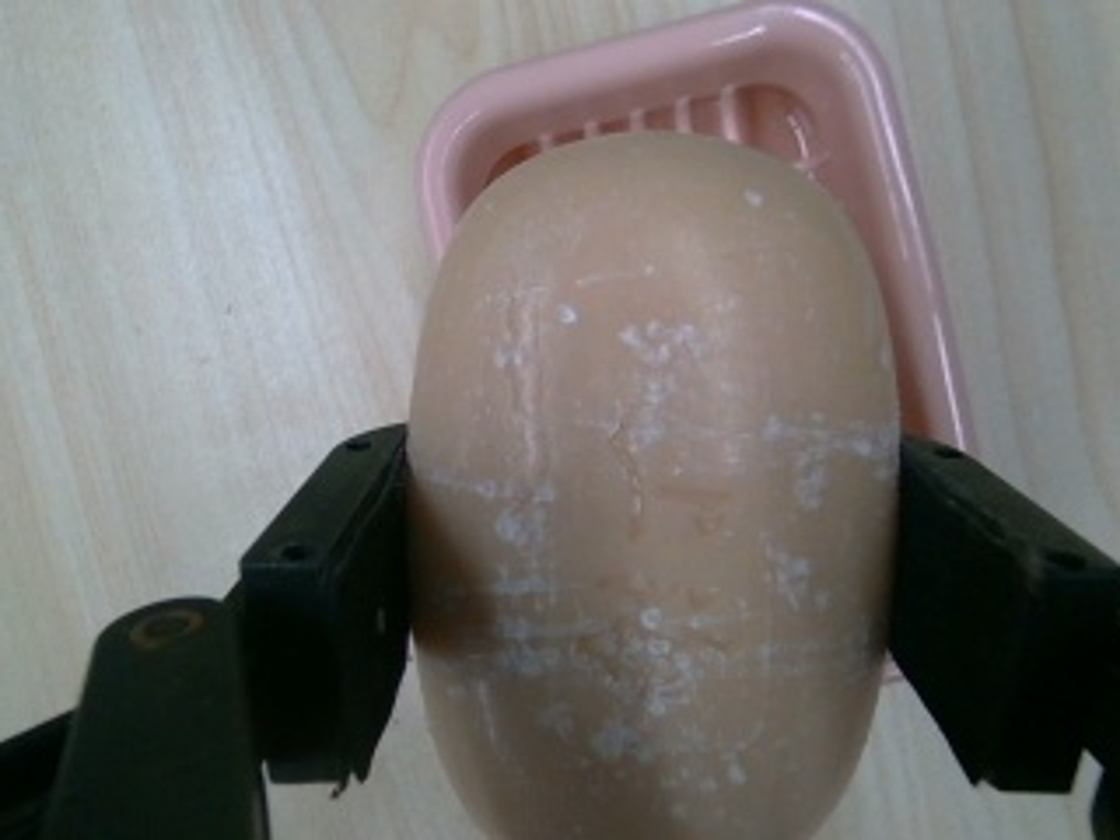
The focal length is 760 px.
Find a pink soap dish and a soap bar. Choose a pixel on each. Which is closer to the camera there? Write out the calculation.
Pink soap dish: at (761, 75), depth ≈ 13.2 cm
Soap bar: at (652, 439), depth ≈ 7.1 cm
Compare the depths: 7.1 < 13.2
Answer: soap bar
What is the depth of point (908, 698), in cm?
16.9
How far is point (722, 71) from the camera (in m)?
0.131
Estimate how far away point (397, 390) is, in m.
0.167
